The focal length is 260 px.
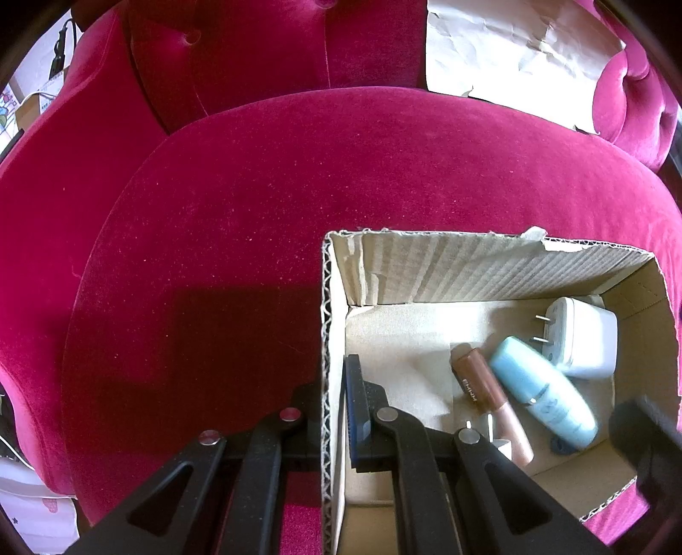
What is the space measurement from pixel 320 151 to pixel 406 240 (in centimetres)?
15.8

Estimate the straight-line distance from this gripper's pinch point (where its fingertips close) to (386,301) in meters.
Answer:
0.041

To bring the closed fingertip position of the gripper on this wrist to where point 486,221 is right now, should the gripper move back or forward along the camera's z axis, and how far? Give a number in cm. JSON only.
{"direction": "forward", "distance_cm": 2.7}

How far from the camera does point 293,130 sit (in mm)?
217

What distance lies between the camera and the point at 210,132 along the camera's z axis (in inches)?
9.58

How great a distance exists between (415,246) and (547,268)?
0.233 ft

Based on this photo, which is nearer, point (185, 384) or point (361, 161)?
point (185, 384)

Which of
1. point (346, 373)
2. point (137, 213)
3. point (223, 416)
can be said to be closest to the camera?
point (346, 373)

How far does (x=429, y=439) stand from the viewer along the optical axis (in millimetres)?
68

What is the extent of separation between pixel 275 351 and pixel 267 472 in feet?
0.285

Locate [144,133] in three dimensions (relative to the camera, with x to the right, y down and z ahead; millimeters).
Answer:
(-292, -245, 262)

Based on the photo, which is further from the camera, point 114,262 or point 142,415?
point 114,262

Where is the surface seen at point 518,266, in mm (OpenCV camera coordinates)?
(79, -12, 94)

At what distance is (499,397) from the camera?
0.333 ft

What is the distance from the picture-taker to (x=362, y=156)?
0.626 feet

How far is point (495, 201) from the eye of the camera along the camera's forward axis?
0.537 ft

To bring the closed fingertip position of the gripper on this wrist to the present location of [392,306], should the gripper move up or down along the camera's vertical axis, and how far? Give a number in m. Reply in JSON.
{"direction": "up", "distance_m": 0.028}

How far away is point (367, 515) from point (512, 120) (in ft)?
1.255

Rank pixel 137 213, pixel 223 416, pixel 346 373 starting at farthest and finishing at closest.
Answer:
pixel 137 213
pixel 223 416
pixel 346 373

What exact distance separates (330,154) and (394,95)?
13.7 cm

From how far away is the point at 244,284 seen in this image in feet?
0.511

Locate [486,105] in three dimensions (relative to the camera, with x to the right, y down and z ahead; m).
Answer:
(0.183, -0.229, 0.217)

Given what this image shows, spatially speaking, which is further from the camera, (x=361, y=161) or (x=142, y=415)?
(x=361, y=161)

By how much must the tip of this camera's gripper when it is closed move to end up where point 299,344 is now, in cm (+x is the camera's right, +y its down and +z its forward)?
(-2.0, -0.8, 0.8)

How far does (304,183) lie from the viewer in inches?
7.26

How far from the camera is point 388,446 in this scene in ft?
0.219

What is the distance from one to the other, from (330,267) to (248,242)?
11.1cm
